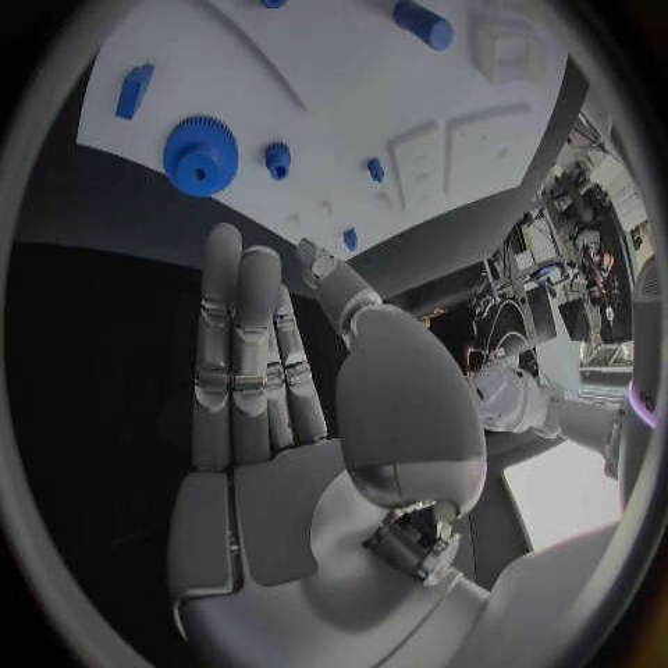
The spot at pixel 291,198 and the gear at 201,153: distance in inches? Digits only. -> 4.3
Where along the depth axis is the gear at 201,153, counting from the camera in inches? Digits only. -> 3.5
How far is the spot at pixel 184,187 from where the picture was taken in inches? Digits only. -> 4.1
Estimate depth: the spot at pixel 178,221. Answer in inches. Digits only. -> 6.2
Estimate depth: the spot at pixel 281,251. Answer in inches. Digits only. -> 11.0
What's the camera's distance to the spot at pixel 277,159 in inches? Digits only. -> 4.7
The spot at pixel 291,198 closer than the spot at pixel 394,201? (yes/no) -> yes
